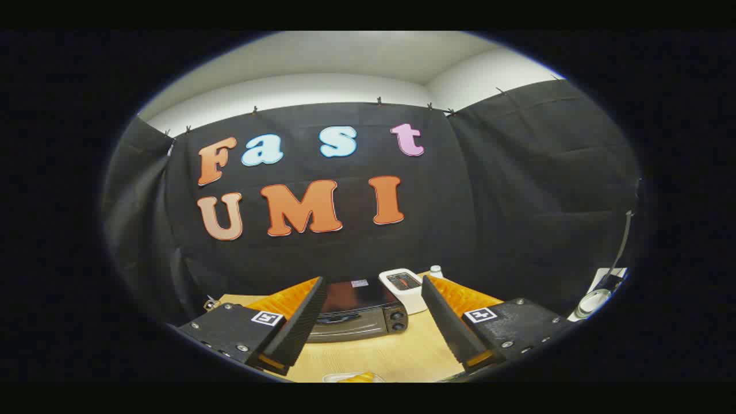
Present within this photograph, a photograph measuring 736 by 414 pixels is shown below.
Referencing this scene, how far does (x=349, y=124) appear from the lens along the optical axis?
88.2 centimetres

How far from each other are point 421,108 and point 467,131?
0.336 m

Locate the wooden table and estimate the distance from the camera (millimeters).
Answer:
(402, 353), 380 millimeters

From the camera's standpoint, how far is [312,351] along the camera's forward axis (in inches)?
14.53

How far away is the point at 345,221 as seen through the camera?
876 millimetres

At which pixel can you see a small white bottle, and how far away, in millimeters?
(436, 270), 610 millimeters

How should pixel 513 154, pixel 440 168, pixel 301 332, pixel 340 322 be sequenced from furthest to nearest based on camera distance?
pixel 440 168
pixel 513 154
pixel 340 322
pixel 301 332

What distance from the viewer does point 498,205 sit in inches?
34.42

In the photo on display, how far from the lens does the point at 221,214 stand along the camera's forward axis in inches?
28.64

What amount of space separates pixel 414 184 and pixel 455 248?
0.489 meters

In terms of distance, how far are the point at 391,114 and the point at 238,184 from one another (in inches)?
36.87

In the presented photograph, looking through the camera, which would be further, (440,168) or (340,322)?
(440,168)

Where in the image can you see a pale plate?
[335, 379]

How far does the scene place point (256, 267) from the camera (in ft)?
2.542

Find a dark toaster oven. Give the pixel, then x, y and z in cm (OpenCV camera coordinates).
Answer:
(359, 314), at (-3.0, 26.7, 38.2)

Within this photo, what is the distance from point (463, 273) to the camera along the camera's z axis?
1.035 metres

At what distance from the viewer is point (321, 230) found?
852 millimetres

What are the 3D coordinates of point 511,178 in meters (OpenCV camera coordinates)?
(0.734, -0.219, 0.781)

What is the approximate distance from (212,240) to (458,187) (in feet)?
4.681

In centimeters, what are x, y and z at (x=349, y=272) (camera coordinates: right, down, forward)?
(-11.5, 32.4, 88.0)

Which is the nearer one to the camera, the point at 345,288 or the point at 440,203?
the point at 345,288
